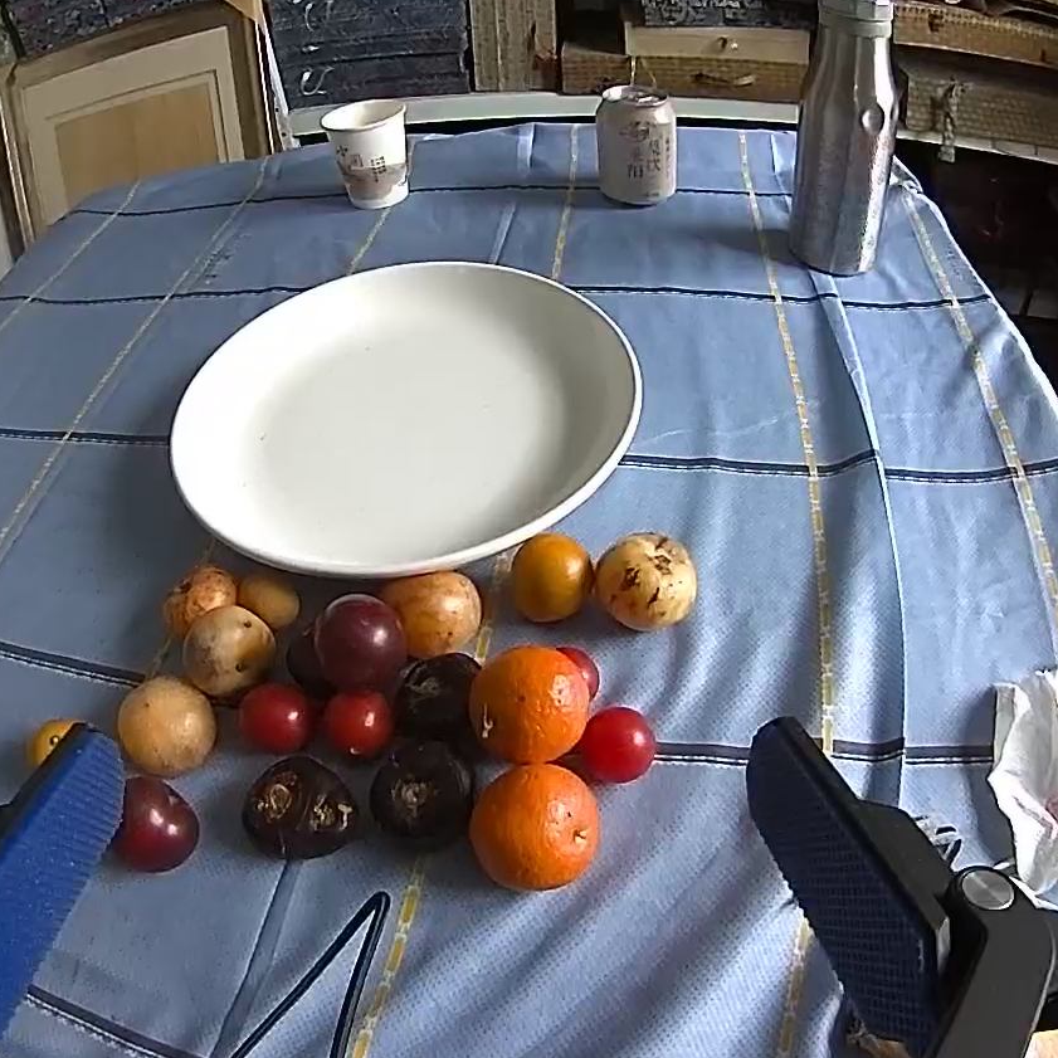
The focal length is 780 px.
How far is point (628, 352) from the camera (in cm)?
40.7
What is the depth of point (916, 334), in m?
0.44
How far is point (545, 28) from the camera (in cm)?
125.0
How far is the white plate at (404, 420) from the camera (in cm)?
41.5
